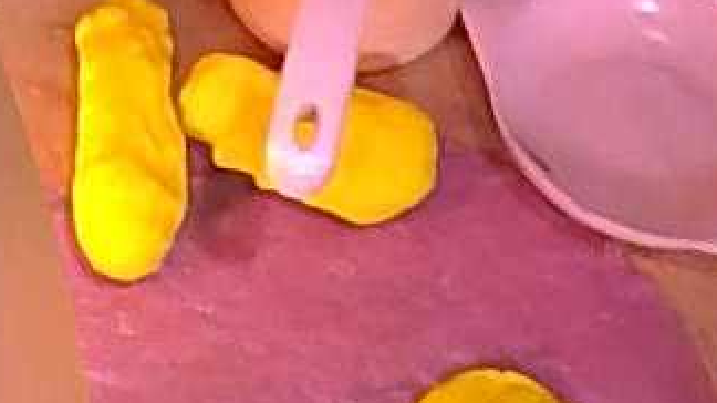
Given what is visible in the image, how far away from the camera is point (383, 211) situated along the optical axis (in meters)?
0.596

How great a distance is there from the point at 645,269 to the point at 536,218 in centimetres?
5.2

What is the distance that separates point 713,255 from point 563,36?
0.133 m

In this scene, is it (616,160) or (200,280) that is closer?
(200,280)

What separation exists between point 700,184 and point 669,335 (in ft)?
0.281

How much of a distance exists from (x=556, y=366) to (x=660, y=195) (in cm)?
11.6

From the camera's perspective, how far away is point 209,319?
569 millimetres

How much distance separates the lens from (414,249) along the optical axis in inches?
23.82

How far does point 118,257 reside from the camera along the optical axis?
554mm

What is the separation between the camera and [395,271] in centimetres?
59.6

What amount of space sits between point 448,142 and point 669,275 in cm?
11.6

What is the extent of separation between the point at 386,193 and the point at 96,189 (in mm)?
126

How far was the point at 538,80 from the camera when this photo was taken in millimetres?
679

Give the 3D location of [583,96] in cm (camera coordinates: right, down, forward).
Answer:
(10.7, -5.0, 67.6)

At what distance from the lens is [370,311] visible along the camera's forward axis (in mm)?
583

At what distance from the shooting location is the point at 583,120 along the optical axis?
0.673 meters

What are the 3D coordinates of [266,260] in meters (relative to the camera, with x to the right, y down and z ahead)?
(-0.040, 0.025, 0.588)

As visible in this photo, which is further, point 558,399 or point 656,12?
point 656,12

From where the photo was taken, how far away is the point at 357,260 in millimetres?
595

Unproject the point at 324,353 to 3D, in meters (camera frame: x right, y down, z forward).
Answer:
(-0.014, 0.063, 0.567)

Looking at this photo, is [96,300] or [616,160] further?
[616,160]
